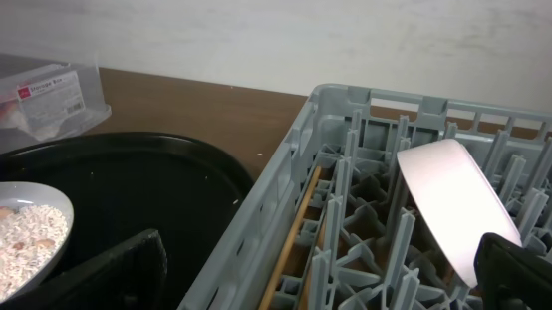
how far left or right do the fingers have to go to be in line with the bowl at pixel column 459, row 205

10.1 cm to the right

